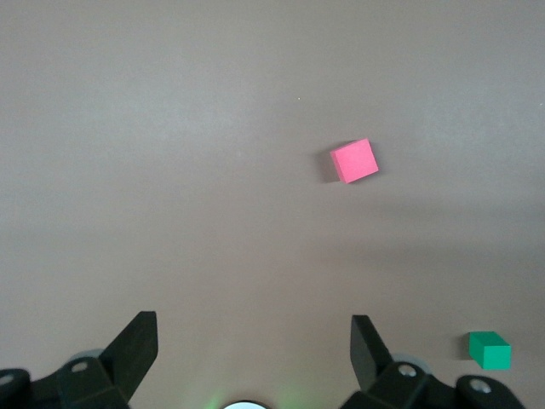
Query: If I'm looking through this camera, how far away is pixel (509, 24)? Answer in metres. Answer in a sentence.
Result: Along the camera's viewing axis, pixel (509, 24) is 0.568m out.
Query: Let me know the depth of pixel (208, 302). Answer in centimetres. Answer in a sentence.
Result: The camera is separated from pixel (208, 302) by 67.5cm.
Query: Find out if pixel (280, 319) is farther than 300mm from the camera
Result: yes
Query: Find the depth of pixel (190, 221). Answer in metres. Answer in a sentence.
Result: Pixel (190, 221) lies at roughly 0.649m from the camera.
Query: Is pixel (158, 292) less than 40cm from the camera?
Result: no
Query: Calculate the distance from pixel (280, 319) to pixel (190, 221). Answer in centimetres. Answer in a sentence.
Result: The direct distance between pixel (280, 319) and pixel (190, 221) works out to 27.0cm.
